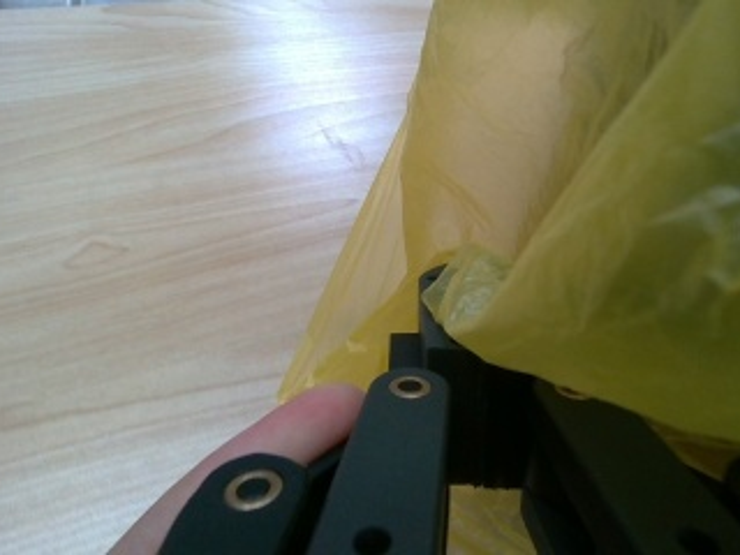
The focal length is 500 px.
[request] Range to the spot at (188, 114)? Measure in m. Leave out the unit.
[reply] 0.249
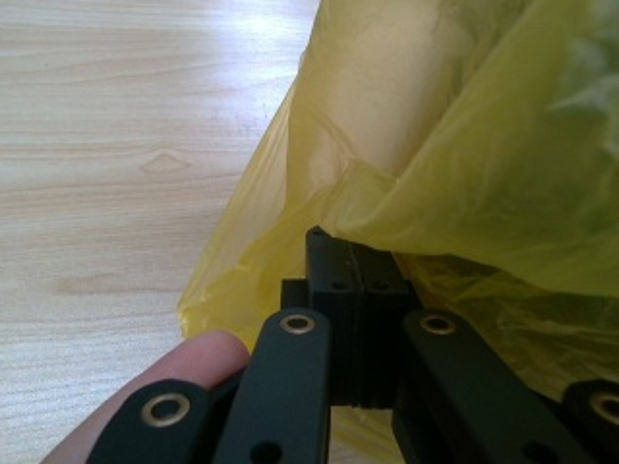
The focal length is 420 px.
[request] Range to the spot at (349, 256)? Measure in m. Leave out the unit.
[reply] 0.096
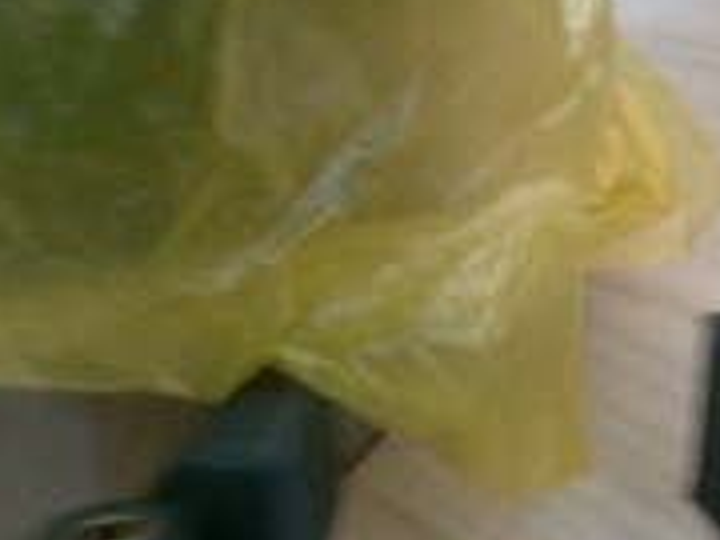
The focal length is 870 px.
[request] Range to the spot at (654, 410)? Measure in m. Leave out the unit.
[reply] 0.153
